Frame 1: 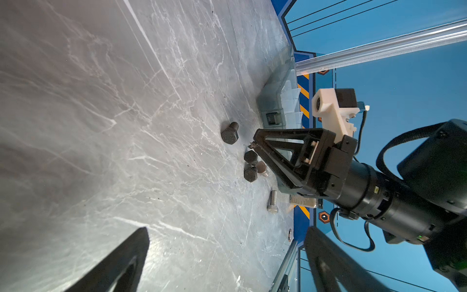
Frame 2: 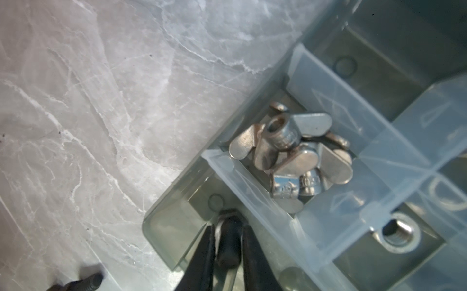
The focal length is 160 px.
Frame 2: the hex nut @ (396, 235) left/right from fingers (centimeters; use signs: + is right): +11.2
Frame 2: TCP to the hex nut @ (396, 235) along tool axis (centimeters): 0.7
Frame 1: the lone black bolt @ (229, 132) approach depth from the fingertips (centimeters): 14.8
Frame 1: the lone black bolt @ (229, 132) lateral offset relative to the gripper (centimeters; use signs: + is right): +0.5
